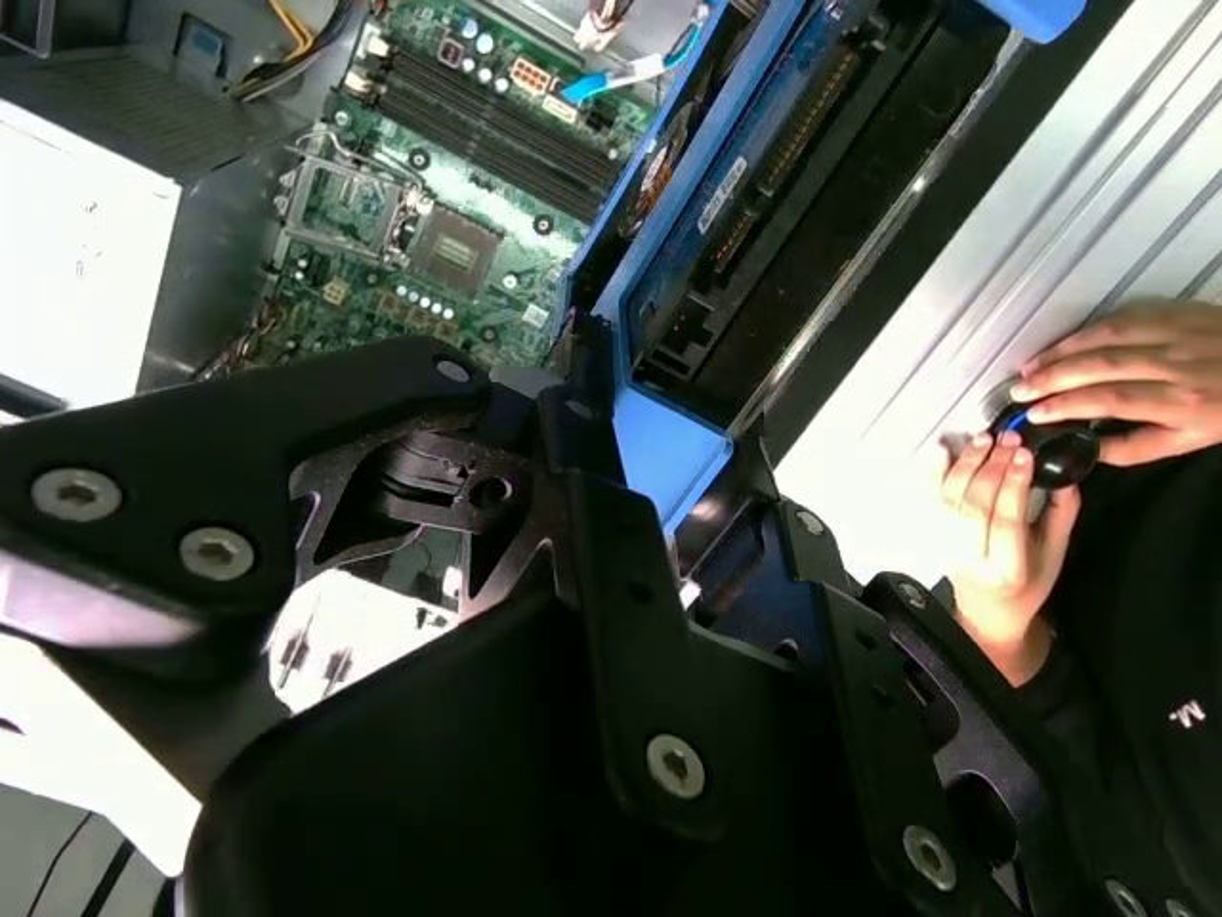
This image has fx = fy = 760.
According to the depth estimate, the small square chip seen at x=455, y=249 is 17 inches from the camera.
